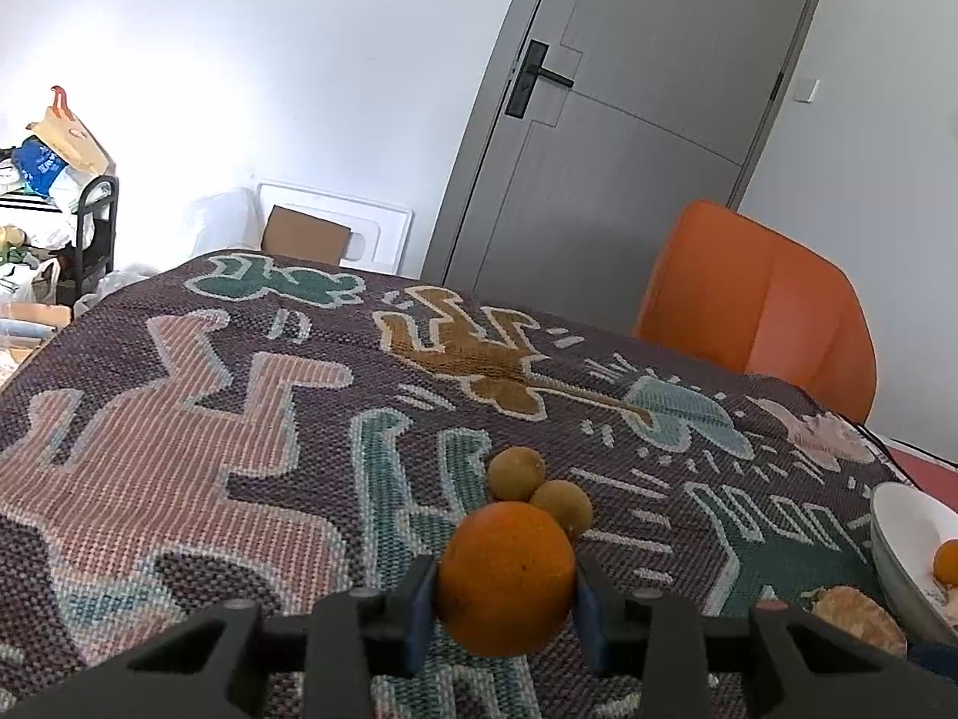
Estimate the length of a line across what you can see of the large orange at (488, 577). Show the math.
Actual span ≈ 3.1 cm
Edges: (438, 573), (573, 585)
Apparent span = √((573 − 438)² + (585 − 573)²) = 136 px
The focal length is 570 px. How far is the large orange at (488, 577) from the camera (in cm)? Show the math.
Depth = focal length × actual span ÷ apparent span = 570 × 3.1 ÷ 136 = 13.0 cm
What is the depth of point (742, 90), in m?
1.447
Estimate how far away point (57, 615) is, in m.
0.133
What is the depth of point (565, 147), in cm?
150.7
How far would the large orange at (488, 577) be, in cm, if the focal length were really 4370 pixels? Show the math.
Depth = focal length × actual span ÷ apparent span = 4370 × 3.1 ÷ 136 = 99.6 cm
